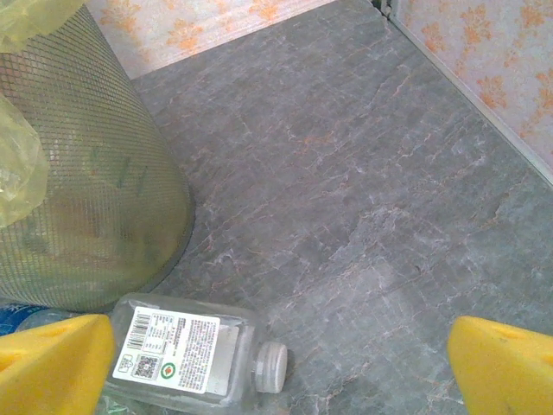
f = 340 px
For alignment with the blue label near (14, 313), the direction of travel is left.
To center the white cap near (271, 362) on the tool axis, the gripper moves 0.007 m left and 0.165 m down.
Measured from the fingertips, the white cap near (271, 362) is 0.206 m away.
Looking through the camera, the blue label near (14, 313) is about 0.325 m away.
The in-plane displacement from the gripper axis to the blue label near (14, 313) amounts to 0.259 m left and 0.165 m down.
